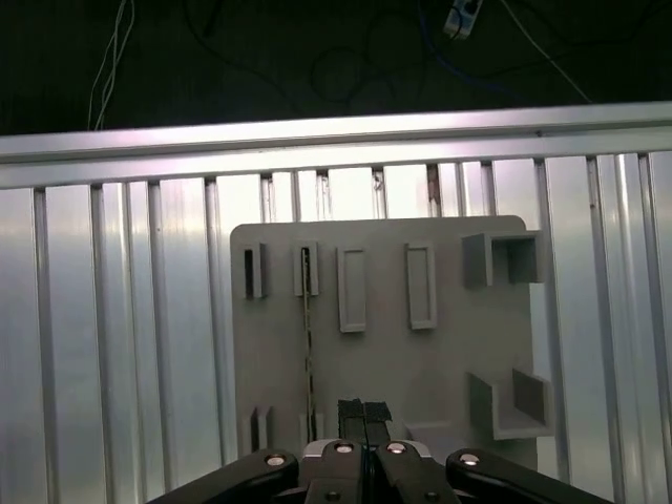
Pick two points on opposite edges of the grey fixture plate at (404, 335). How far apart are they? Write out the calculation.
Actual size ≈ 20.5 cm
Opposite edges: (235, 350), (530, 341)
Apparent size = √((530 − 235)² + (350 − 341)²) = 295 px
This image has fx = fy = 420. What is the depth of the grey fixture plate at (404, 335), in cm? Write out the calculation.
Depth = focal length × actual size / apparent size = 420 × 20.5 / 295 = 29.2 cm
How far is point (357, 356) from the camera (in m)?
0.285
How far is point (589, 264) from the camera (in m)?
0.302
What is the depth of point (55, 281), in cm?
28.8
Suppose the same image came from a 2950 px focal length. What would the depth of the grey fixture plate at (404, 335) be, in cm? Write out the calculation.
Depth = focal length × actual size / apparent size = 2950 × 20.5 / 295 = 205.0 cm
